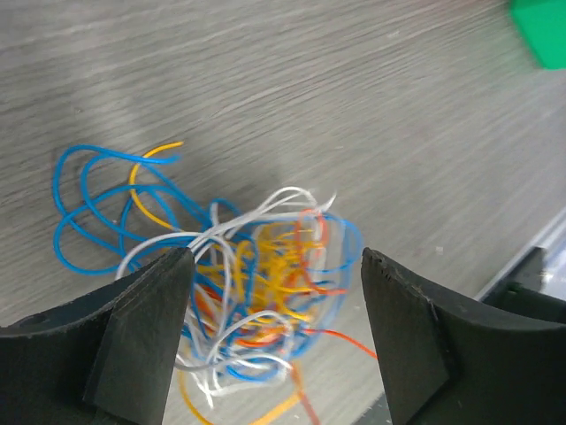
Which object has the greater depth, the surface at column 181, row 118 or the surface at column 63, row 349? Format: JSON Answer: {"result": "surface at column 181, row 118"}
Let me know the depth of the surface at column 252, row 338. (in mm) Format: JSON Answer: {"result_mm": 184}
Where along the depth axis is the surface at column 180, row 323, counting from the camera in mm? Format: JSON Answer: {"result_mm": 131}
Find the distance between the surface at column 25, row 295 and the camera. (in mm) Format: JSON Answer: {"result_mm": 149}
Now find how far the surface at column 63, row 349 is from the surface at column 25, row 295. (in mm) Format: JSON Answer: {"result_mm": 116}
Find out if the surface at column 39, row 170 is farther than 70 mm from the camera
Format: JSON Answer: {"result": true}
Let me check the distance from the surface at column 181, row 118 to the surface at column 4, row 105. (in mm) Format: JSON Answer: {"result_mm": 70}
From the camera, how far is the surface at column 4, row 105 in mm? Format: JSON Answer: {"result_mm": 134}
